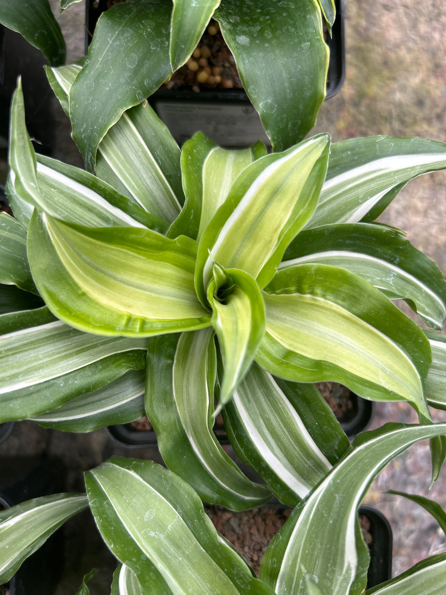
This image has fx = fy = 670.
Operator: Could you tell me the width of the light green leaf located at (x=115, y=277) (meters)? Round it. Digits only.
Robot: 0.04
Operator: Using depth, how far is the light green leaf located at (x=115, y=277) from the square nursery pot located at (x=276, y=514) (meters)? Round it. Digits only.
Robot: 0.17
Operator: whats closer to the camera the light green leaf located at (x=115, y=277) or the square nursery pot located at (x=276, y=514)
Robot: light green leaf
